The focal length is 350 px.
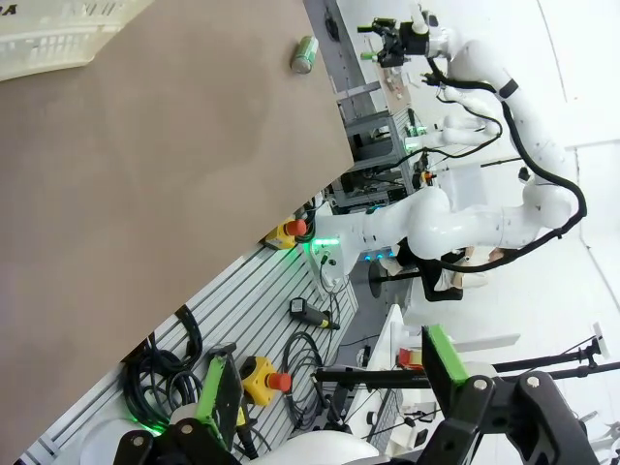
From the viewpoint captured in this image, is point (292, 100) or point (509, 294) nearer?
point (292, 100)

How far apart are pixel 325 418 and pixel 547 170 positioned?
84.5 cm

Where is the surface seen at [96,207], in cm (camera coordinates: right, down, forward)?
(-25.0, -4.9, 34.2)

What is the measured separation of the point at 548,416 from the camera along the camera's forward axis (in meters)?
0.08

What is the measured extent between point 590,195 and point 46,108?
14.712ft

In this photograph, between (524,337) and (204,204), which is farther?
(524,337)

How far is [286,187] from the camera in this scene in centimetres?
69.5

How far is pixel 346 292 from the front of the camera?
3.903 feet

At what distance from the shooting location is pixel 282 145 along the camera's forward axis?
69.1 cm

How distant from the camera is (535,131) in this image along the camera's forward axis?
642mm

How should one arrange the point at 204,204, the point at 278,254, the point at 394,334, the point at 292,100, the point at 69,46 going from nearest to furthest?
the point at 69,46
the point at 204,204
the point at 292,100
the point at 278,254
the point at 394,334

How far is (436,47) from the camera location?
69.9 cm

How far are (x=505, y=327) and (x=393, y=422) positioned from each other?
2336mm

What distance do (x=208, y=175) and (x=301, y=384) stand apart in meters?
0.61

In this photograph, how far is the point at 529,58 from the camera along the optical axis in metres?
2.77

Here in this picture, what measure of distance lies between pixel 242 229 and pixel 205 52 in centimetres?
30.9

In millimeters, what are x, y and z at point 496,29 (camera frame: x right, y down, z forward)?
(1866, -2301, 2783)

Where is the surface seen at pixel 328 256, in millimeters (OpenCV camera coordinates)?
(35, 15, 1017)

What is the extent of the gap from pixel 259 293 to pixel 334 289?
34.4 cm

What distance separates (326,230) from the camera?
1018mm

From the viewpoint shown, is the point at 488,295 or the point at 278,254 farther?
the point at 488,295

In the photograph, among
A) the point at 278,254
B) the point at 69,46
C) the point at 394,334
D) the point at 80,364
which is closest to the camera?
the point at 69,46

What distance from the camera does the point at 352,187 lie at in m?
2.99
